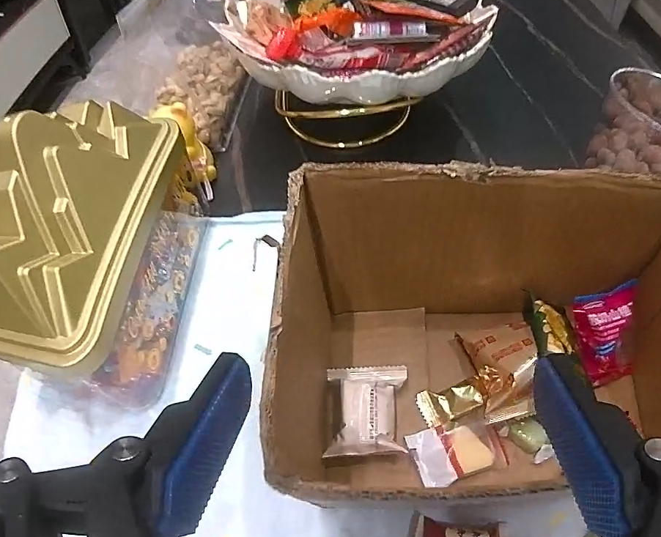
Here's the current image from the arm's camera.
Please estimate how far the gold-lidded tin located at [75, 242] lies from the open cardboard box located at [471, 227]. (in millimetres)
~232 mm

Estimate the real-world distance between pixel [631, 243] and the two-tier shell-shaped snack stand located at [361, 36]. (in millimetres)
~277 mm

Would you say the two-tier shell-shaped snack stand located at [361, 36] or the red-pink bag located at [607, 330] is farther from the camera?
The two-tier shell-shaped snack stand

